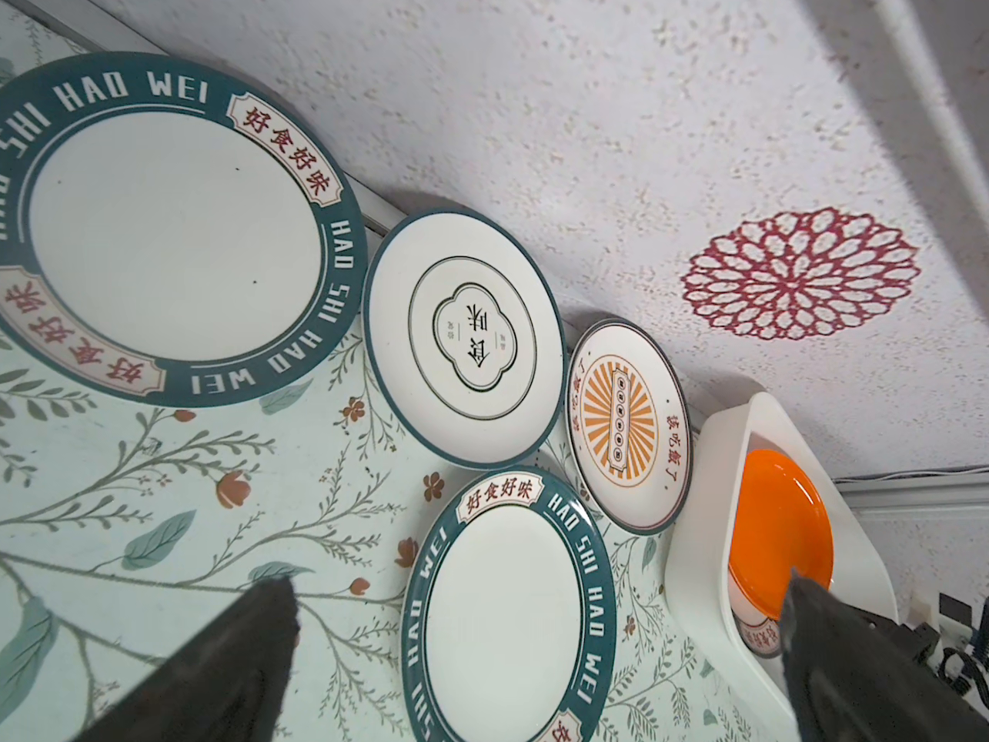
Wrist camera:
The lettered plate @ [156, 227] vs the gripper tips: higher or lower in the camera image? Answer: Higher
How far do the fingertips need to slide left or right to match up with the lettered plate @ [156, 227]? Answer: Left: 19.6 centimeters
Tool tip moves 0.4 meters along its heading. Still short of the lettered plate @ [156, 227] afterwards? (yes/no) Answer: No
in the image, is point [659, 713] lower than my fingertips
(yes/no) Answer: Yes
